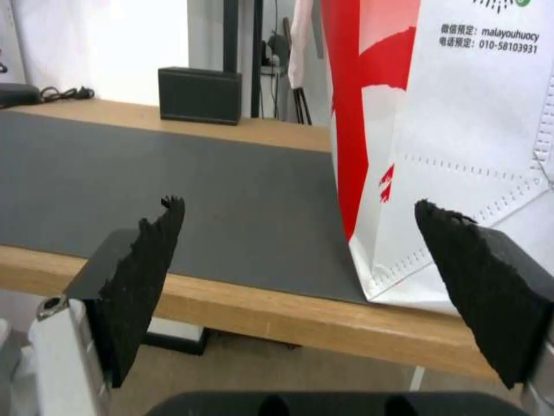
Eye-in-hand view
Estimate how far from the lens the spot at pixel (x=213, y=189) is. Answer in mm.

435 millimeters.

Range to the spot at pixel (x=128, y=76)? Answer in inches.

34.8 inches.

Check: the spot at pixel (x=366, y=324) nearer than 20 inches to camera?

Yes.

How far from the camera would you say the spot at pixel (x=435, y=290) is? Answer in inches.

8.9 inches.

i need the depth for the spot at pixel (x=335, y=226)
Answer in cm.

37.4 centimeters.

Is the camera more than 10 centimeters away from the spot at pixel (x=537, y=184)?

Yes.

